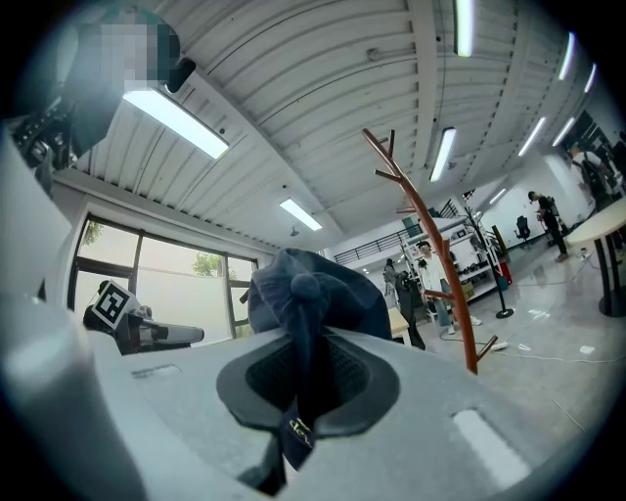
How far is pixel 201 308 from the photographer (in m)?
2.233

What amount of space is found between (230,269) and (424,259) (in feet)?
12.513

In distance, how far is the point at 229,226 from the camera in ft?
8.767

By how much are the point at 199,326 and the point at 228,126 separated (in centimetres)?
302.4

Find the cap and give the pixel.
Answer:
(315, 290)

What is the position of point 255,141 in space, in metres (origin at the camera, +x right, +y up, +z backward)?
(-0.614, 1.124, -1.222)

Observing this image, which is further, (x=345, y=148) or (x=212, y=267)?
(x=212, y=267)

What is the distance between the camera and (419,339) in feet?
3.731

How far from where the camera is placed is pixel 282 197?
234.2 cm

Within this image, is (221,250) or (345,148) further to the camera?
(221,250)

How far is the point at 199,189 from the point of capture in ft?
5.438

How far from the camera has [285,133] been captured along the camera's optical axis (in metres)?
1.374

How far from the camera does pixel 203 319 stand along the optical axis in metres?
2.191

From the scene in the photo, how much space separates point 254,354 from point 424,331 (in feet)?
10.864

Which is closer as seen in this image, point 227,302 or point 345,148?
point 345,148

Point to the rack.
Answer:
(446,263)

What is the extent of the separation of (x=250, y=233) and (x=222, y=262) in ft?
2.953

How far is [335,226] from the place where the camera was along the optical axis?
346.0cm

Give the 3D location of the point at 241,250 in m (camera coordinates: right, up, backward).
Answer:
(-1.715, 0.041, -3.142)
